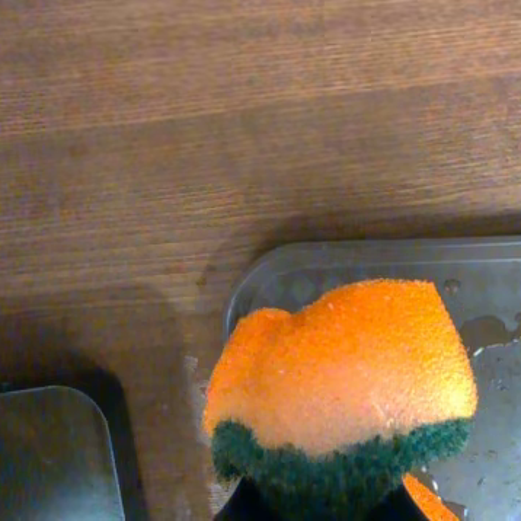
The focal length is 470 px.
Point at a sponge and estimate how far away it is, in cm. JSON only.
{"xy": [342, 396], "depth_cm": 7.2}
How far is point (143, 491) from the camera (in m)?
0.29
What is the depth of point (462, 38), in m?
0.27
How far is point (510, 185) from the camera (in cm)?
27.7
